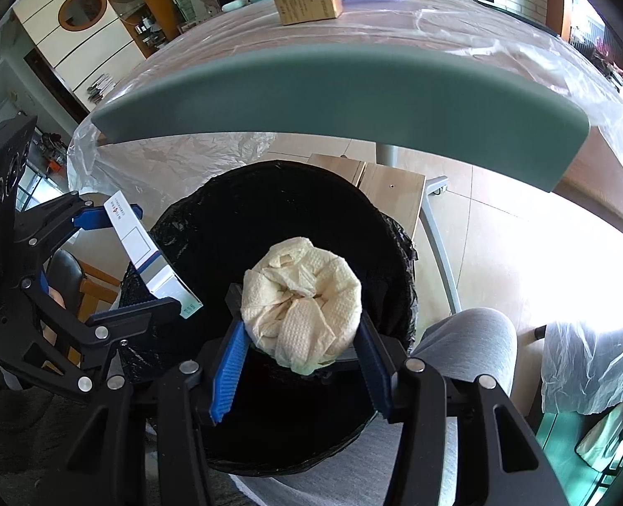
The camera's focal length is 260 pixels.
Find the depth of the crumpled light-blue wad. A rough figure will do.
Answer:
crumpled light-blue wad not found
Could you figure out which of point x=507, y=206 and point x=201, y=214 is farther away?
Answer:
point x=507, y=206
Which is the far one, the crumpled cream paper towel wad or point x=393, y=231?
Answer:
point x=393, y=231
